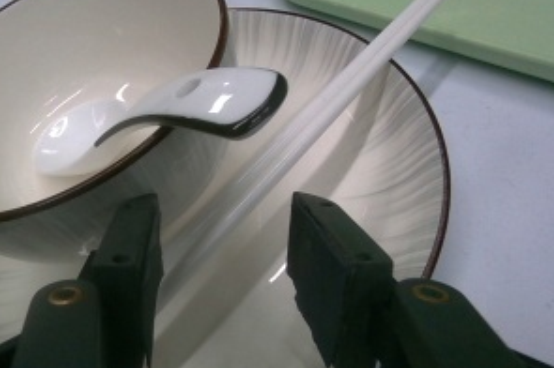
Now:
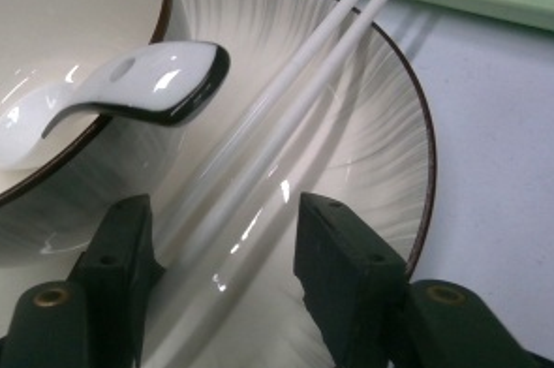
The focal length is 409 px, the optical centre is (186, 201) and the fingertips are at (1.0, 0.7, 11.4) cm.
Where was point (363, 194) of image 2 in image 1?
[379, 224]
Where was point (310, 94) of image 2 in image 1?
[335, 126]
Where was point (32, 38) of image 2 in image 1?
[89, 56]
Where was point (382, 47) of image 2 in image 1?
[406, 90]
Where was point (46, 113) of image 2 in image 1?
[92, 127]
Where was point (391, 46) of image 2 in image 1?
[415, 89]
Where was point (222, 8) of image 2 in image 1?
[258, 43]
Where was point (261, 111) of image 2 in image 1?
[288, 138]
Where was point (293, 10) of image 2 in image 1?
[325, 49]
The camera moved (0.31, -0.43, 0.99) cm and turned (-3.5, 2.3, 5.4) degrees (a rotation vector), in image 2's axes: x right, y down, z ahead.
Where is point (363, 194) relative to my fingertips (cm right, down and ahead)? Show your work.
Same point in image 1: (379, 224)
Lens distortion: small
With the camera's turn undone = (379, 224) rotated by (3.5, -2.3, -5.4) degrees = (359, 182)
Parallax in y = 182 − 194 = -12 px
Pixels from centre = 182 − 201 = -19 px
Depth = (focal length × move down − pixels from centre × move ahead) / parallax = (409 × (-0.43) − (-19) × 0.99) / (-12) = (-175.87 − (-18.81)) / (-12) = -157.06 / (-12) = 13.1 cm
Right of the camera = (x − centre x) × depth / focal length = (363 − 186) × 13.1 / 409 = 5.7 cm
Down from the camera = (y − centre y) × depth / focal length = (194 − 201) × 13.1 / 409 = -0.2 cm
Offset = (right, down, depth) − fingertips = (5.7, -0.2, 13.1) − (1.0, 0.7, 11.4) = (4.7, -0.9, 1.7) cm
Would closing now pinch that exact spot? no
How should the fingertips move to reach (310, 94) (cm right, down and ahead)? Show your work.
Same point in image 1: (335, 126)
Lens distortion: small
With the camera's turn undone = (335, 126) rotated by (3.5, -2.3, -5.4) degrees = (310, 88)
Parallax in y = 88 − 94 = -6 px, too small to triangulate
Estimated depth ≈ 15.0 cm
Right of the camera = (x − centre x) × depth / focal length = (310 − 186) × 15.0 / 409 = 4.5 cm
Down from the camera = (y − centre y) × depth / focal length = (94 − 201) × 15.0 / 409 = -3.9 cm
Offset = (right, down, depth) − fingertips = (4.5, -3.9, 15.0) − (1.0, 0.7, 11.4) = (3.5, -4.6, 3.6) cm
Would closing now pinch that exact spot? no
